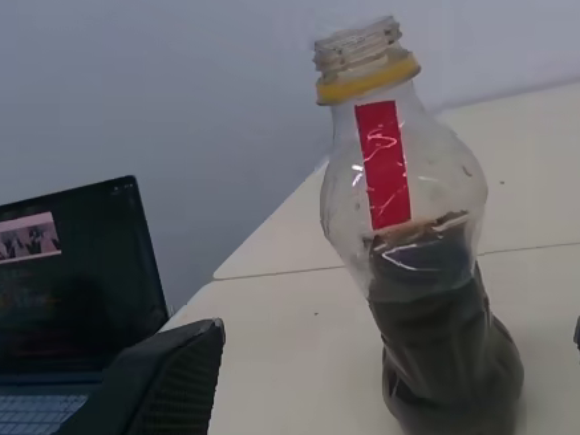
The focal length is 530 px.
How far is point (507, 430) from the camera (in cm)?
18.7
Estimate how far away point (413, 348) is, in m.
0.169
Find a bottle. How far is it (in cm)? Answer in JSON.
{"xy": [405, 185], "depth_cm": 15.5}
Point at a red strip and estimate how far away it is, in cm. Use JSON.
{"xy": [385, 167], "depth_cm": 15.4}
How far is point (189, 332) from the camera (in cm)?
9.0
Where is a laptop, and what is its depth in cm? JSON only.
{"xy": [13, 260], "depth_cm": 61.4}
